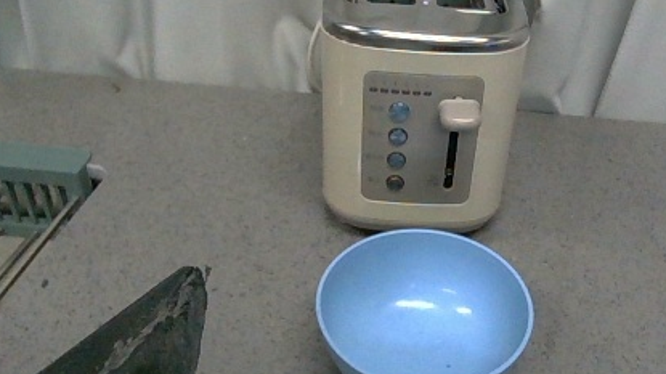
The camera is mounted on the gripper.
[INFO] forward fingertip travel left to the blue bowl located at (422, 317) (inches): 10.4
[INFO] Up/down to aim the fingers at the blue bowl located at (422, 317) (camera frame): down
